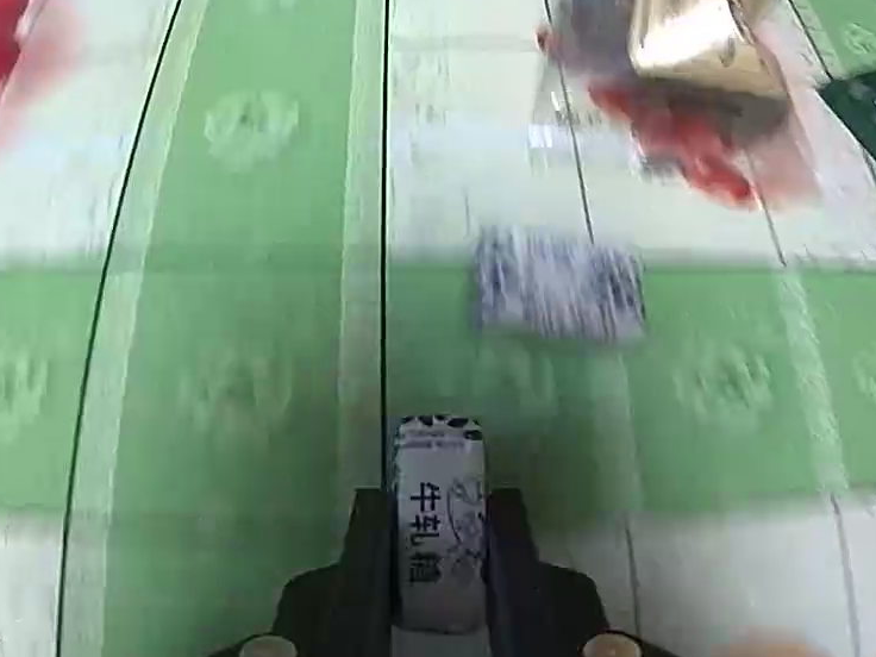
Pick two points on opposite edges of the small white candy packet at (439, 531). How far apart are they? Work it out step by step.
Actual span ≈ 3.7 cm
Edges: (439, 415), (439, 633)
Span in pixels = 633 - 415 = 218 px
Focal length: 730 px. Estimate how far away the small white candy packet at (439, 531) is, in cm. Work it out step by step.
Distance from the camera = focal length × actual span / span in pixels = 730 × 3.7 / 218 = 12.4 cm
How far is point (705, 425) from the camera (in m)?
0.144
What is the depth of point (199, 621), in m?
0.117
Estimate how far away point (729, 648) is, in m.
0.123
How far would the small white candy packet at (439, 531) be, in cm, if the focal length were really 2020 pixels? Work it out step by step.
Distance from the camera = focal length × actual span / span in pixels = 2020 × 3.7 / 218 = 34.3 cm
